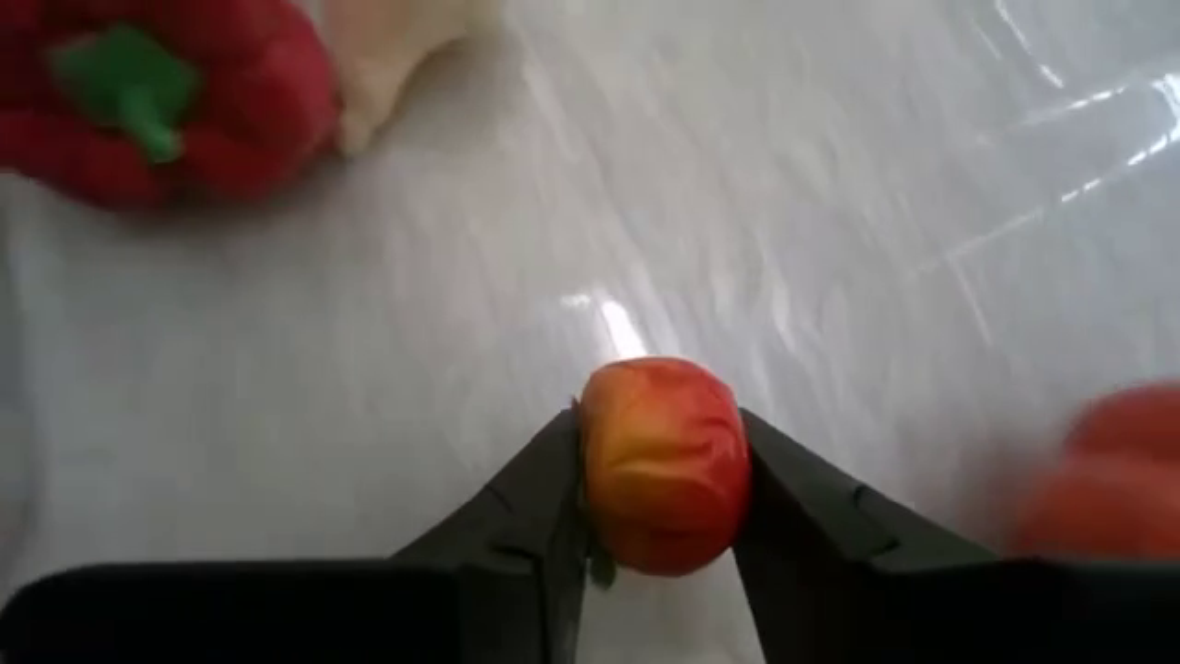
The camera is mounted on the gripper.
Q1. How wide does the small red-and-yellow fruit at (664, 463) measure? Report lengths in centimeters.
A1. Somewhere near 2.3 cm.

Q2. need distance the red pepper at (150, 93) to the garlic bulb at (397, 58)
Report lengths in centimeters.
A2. It's about 5.0 cm.

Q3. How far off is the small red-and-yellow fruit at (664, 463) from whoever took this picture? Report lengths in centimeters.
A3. It's about 8.0 cm away.

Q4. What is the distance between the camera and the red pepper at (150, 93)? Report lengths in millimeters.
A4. Around 111 mm.

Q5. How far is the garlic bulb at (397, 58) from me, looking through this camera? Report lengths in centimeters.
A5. I'd say 13.9 cm.

